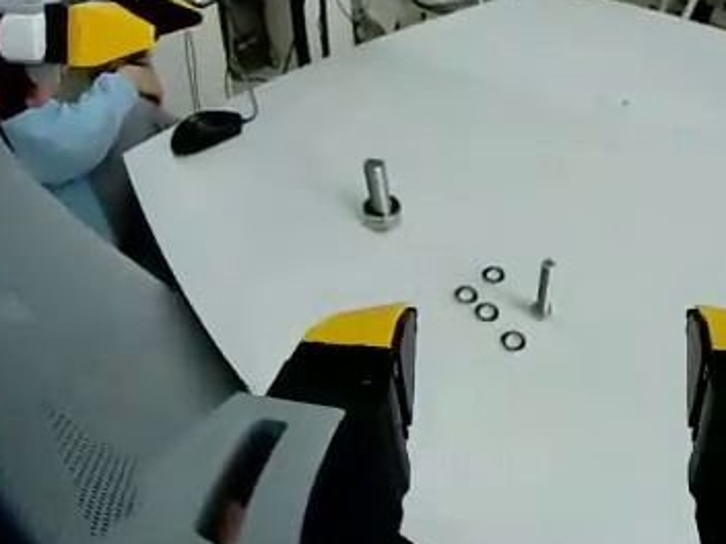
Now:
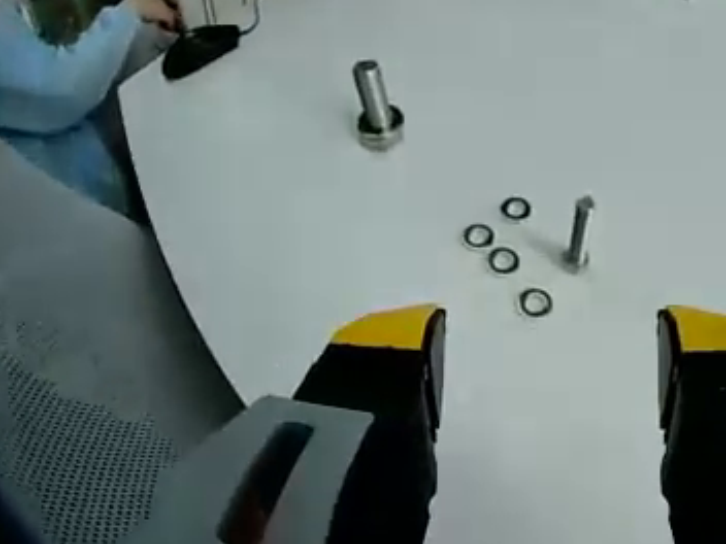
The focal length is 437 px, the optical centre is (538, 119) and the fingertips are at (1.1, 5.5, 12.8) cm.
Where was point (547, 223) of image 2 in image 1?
[517, 284]
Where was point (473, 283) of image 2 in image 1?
[463, 327]
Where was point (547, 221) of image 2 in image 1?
[517, 283]
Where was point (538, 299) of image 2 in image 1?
[515, 338]
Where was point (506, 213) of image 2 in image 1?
[486, 277]
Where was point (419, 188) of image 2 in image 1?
[416, 260]
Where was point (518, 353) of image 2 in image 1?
[499, 382]
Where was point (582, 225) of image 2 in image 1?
[546, 281]
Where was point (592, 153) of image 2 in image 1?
[557, 224]
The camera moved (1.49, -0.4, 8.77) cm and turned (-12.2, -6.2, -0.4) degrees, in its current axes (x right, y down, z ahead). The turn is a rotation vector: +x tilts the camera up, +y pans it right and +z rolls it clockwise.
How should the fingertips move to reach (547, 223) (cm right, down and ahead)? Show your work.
Match in image 1: (517, 284)
Lens distortion: too large to triangulate
Estimated depth ~ 26.0 cm
Right of the camera ~ 0.6 cm
Down from the camera ~ 6.4 cm
Offset = (right, down, depth) - fingertips = (0.6, 6.4, 26.0) - (1.1, 5.5, 12.8) = (-0.5, 0.9, 13.2) cm
Would the fingertips close on that exact spot? no
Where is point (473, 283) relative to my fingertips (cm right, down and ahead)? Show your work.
Match in image 1: (463, 327)
Lens distortion: too large to triangulate
Estimated depth ~ 22.8 cm
Right of the camera ~ -3.6 cm
Down from the camera ~ 9.1 cm
Offset = (right, down, depth) - fingertips = (-3.6, 9.1, 22.8) - (1.1, 5.5, 12.8) = (-4.7, 3.6, 10.0) cm
Would the fingertips close on that exact spot? no
